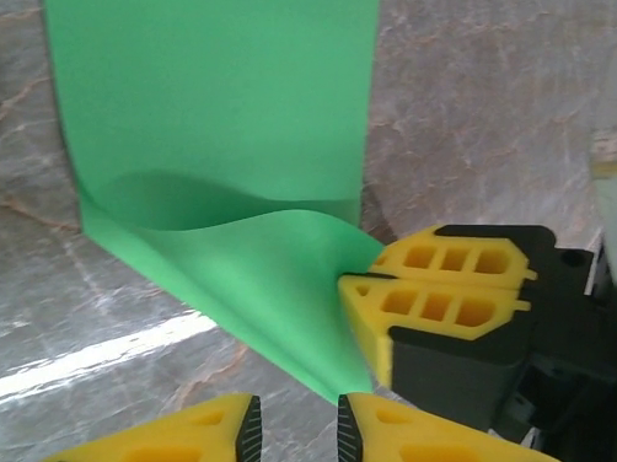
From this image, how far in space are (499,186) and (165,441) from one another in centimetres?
20.5

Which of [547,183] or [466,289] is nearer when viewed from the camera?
[466,289]

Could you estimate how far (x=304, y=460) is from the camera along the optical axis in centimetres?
19.2

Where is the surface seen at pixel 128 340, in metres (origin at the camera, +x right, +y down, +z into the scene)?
(-0.051, 0.031, 0.136)

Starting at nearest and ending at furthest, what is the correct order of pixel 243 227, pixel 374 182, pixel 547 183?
1. pixel 243 227
2. pixel 374 182
3. pixel 547 183

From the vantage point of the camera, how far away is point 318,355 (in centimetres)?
17.0

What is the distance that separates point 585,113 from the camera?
0.883ft

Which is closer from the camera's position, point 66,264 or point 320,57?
point 66,264

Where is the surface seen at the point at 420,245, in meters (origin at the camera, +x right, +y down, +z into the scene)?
(0.039, 0.005, 0.168)

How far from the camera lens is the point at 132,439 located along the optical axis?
0.07 m

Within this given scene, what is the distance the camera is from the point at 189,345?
0.15 m

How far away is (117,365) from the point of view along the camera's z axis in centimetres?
13.5

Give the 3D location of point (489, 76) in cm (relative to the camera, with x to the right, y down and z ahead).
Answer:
(7.8, -6.6, 21.0)

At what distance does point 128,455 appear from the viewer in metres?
0.07

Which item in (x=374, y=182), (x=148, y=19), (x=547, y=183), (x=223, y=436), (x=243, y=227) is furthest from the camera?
(x=547, y=183)

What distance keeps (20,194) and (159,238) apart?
3.5 centimetres

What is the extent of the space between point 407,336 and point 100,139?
0.10m

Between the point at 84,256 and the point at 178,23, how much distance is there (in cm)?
6.5

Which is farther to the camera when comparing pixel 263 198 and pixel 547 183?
pixel 547 183

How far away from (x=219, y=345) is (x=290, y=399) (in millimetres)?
42

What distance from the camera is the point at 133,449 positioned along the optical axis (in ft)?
0.22

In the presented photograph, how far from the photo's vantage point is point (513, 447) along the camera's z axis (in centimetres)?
6.8

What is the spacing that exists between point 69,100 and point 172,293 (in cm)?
5.8
